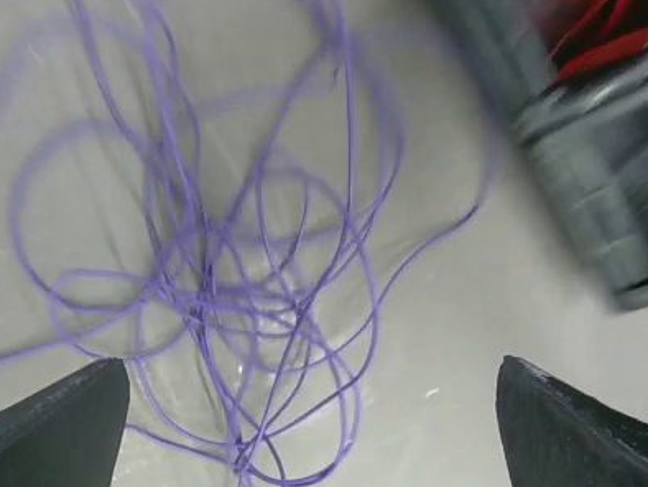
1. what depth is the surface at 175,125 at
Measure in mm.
297 mm.
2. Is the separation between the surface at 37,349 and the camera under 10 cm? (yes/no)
No.
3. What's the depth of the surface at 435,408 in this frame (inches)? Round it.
14 in.
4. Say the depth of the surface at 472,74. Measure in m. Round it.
0.37 m.
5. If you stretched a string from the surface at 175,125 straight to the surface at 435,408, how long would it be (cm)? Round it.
21 cm.
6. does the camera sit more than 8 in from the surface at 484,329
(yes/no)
Yes.
